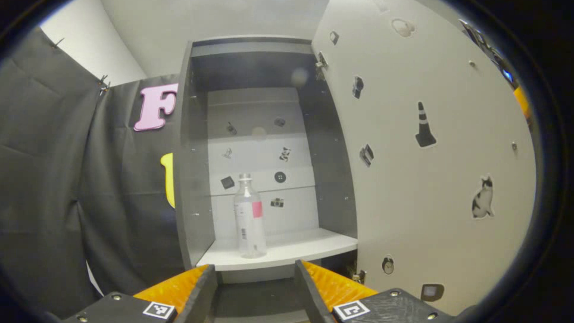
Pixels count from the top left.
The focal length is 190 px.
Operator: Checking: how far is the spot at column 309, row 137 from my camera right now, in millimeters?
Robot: 704 millimeters.
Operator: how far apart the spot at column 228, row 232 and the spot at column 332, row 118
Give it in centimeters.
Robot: 53.0 centimeters.
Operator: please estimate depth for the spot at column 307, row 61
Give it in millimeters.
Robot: 555 millimeters.
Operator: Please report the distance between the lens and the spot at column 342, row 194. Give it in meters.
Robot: 0.497 meters.
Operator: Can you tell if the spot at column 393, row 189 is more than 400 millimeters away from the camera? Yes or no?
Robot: No.
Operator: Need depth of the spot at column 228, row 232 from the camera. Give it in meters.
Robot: 0.587 meters.
